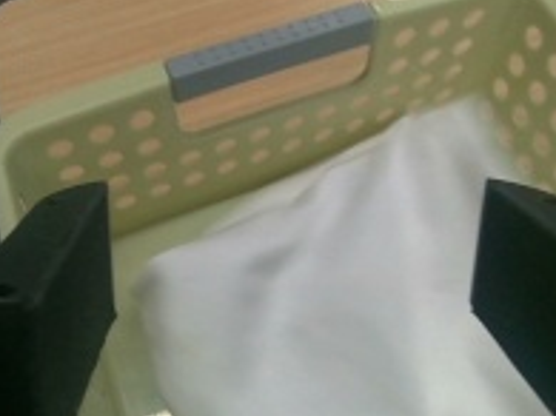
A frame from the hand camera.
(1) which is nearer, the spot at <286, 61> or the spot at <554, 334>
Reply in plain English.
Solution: The nearer one is the spot at <554, 334>.
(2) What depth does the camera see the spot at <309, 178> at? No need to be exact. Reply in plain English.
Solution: Its depth is about 28 cm.
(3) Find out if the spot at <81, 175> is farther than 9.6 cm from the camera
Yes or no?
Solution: Yes.
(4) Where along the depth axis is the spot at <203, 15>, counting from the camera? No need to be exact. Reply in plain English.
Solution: About 33 cm from the camera.
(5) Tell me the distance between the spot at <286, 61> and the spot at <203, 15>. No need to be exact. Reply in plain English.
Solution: Roughly 13 cm.
